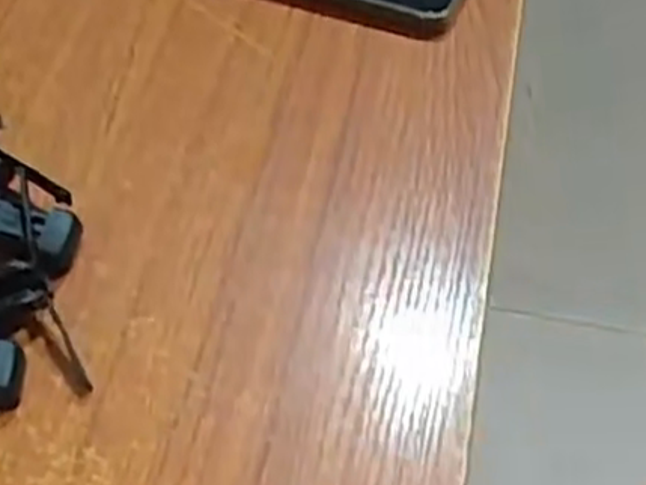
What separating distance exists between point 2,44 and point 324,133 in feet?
0.50

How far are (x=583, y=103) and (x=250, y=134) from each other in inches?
45.89

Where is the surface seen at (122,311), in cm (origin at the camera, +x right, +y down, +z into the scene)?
(-7.1, 2.4, 35.0)

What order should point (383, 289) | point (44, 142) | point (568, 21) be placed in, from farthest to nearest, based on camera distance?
point (568, 21) → point (44, 142) → point (383, 289)

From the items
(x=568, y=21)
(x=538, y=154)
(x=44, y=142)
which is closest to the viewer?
(x=44, y=142)

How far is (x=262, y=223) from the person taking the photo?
0.37 m

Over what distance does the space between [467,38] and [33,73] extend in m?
0.19

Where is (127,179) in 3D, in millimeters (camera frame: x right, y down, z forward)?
(-77, -25, 388)

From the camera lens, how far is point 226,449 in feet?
1.04

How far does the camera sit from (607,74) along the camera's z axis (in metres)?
1.45

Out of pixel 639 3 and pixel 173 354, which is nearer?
pixel 173 354

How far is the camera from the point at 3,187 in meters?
0.38

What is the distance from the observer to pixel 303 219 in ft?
1.23

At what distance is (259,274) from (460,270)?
74 millimetres

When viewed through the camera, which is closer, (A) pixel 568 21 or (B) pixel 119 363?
(B) pixel 119 363

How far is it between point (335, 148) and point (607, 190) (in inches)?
52.56

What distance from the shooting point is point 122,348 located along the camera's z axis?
0.34m

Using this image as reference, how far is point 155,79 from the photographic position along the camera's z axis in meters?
0.43

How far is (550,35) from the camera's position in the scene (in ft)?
4.49

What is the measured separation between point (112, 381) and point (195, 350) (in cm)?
3.0

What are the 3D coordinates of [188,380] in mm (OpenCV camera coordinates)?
(-45, 47, 333)

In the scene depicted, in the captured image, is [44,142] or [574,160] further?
[574,160]

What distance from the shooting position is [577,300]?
5.829ft
